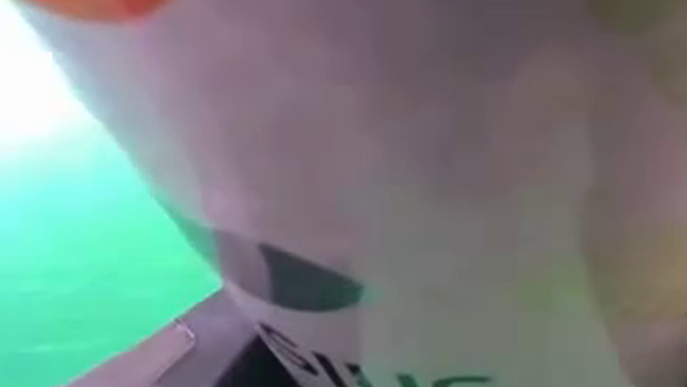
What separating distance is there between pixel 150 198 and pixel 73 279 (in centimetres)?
4.4

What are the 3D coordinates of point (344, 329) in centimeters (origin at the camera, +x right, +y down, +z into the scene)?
(0.0, 1.2, 6.3)

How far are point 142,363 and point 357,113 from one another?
39mm

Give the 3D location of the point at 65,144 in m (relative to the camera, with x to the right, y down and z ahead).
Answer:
(-0.128, -0.024, 0.341)

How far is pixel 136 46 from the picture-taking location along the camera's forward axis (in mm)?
47

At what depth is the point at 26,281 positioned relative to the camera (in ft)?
1.007

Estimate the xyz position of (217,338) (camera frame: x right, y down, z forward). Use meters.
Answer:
(-0.013, 0.015, 0.075)

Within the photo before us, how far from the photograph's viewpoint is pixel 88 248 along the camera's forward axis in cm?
30.6

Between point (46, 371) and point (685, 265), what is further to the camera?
point (46, 371)

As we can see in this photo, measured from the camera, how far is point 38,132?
1.146 ft

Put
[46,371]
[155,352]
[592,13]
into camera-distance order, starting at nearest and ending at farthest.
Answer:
[592,13]
[155,352]
[46,371]

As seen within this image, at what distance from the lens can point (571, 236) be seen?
50 mm

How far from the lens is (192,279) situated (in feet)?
0.930

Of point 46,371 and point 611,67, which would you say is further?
point 46,371

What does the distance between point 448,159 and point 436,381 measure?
2.9cm

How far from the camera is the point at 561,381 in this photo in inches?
2.55

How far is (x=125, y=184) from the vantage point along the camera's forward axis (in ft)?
1.045

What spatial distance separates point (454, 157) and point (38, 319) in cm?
28.5

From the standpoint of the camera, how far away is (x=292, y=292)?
2.43 inches

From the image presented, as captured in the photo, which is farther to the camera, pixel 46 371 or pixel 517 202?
pixel 46 371

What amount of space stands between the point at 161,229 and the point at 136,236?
0.036 ft

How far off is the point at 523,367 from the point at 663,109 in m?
0.030

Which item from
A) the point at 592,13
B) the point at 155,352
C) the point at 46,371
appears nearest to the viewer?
the point at 592,13
